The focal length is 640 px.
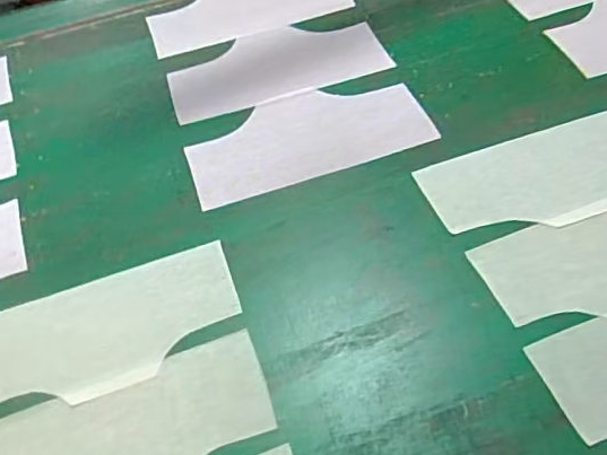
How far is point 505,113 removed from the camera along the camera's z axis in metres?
0.830

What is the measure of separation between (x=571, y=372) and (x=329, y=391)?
228 millimetres

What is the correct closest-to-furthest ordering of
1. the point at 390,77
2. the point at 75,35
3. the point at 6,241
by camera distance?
the point at 6,241
the point at 390,77
the point at 75,35

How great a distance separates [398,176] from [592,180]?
225 millimetres

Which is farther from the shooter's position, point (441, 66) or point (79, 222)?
point (441, 66)

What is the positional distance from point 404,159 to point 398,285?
0.188 meters

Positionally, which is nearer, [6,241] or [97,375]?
[97,375]

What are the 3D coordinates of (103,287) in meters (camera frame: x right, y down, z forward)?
(-0.218, 0.065, 0.703)

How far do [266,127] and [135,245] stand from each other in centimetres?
23.1

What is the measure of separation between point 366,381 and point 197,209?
0.293 metres

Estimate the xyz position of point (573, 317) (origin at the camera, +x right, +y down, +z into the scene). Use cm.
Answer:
(26.9, 8.9, 63.7)

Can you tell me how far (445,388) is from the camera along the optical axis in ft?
1.992

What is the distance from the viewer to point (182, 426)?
23.92 inches

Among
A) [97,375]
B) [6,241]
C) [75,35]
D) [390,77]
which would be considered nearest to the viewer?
[97,375]

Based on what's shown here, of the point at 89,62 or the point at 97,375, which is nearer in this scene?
the point at 97,375

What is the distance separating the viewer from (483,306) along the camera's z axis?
25.63 inches

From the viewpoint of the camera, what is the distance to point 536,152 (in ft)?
2.528

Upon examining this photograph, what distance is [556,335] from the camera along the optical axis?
629 mm

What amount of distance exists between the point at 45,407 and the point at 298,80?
52.4cm

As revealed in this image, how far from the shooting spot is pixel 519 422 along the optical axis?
584 millimetres

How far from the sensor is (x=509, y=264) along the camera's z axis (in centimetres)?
67.3

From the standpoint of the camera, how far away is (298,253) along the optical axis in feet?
2.303

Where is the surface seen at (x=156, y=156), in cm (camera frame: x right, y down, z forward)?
(-19.0, -9.3, 82.9)
